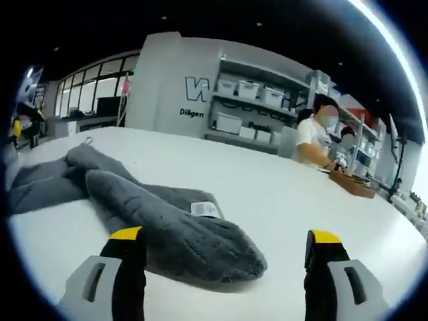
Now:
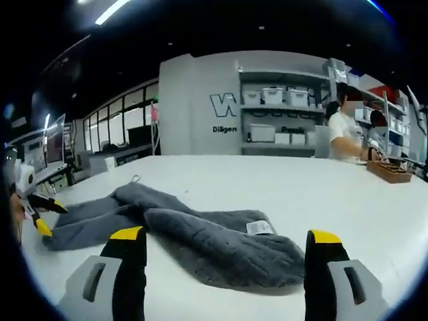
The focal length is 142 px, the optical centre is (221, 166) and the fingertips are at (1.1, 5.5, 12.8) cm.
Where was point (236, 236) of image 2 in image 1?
[175, 213]
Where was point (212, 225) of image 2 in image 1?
[149, 196]
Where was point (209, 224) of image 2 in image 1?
[146, 194]
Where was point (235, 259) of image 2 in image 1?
[168, 239]
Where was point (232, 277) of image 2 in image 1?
[164, 261]
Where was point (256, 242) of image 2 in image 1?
[198, 224]
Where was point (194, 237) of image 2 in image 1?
[125, 205]
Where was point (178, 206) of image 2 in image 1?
[120, 171]
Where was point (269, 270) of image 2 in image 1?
[209, 259]
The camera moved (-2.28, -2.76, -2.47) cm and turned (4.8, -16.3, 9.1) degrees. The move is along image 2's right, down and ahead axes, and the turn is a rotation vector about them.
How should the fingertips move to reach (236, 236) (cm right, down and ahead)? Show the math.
Same point in image 1: (175, 213)
Lens distortion: too large to triangulate
Estimated depth ~ 18.5 cm
Right of the camera ~ 2.1 cm
Down from the camera ~ 9.9 cm
From the fingertips = (right, down, depth) - fingertips = (2.1, 9.9, 18.5) - (1.1, 5.5, 12.8) = (1.0, 4.4, 5.7) cm
Between the fingers? no
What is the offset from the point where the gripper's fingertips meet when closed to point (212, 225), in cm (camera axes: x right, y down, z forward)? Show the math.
Same point in image 1: (149, 196)
Lens distortion: too large to triangulate
Estimated depth ~ 19.9 cm
Right of the camera ~ -1.3 cm
Down from the camera ~ 8.8 cm
From the fingertips = (right, down, depth) - fingertips = (-1.3, 8.8, 19.9) - (1.1, 5.5, 12.8) = (-2.4, 3.3, 7.1) cm
Between the fingers? no
